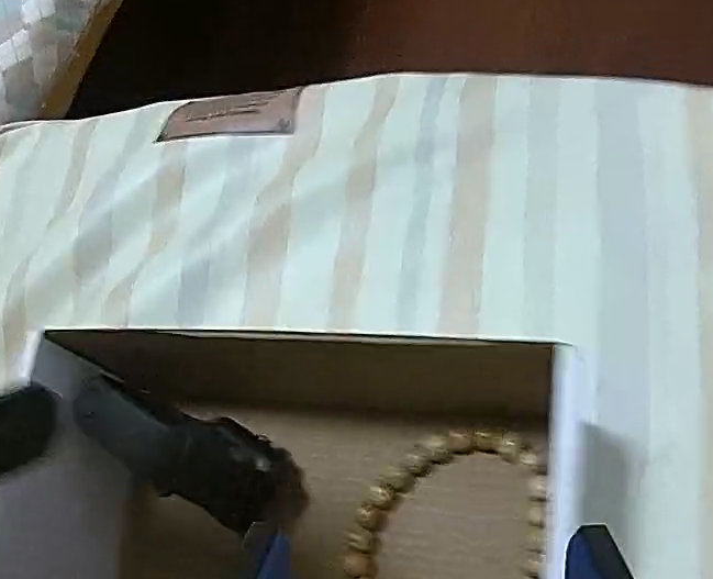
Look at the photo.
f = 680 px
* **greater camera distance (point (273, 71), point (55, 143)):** Point (273, 71).
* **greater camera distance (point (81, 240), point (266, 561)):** Point (81, 240).
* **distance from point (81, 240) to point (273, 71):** 742 millimetres.
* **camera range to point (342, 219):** 277 millimetres.
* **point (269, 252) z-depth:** 280 millimetres.
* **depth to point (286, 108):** 314 millimetres.
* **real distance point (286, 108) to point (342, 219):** 74 millimetres.
